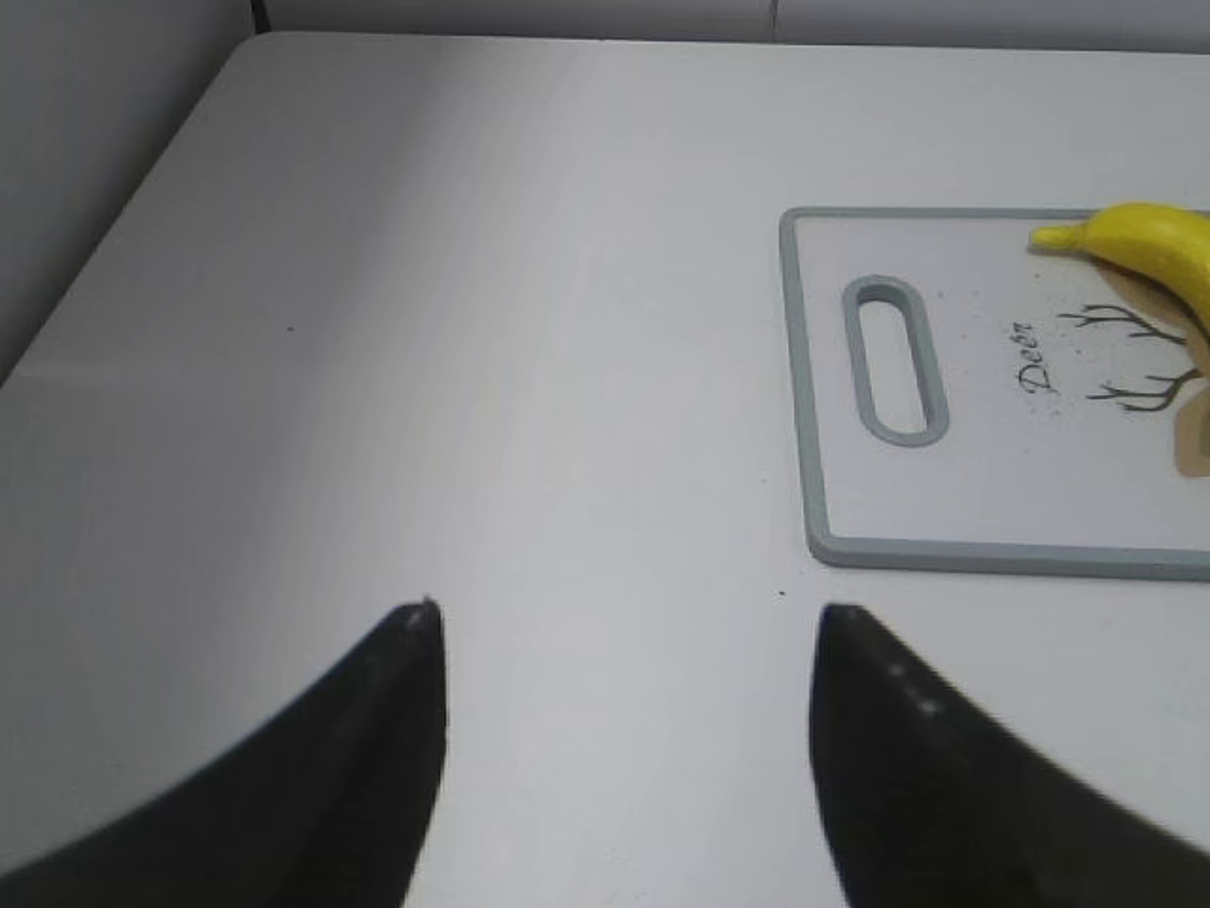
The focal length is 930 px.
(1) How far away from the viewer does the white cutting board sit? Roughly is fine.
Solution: Depth: 17 inches.
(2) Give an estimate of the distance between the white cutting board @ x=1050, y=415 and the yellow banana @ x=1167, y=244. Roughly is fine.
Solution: 5 inches or so.
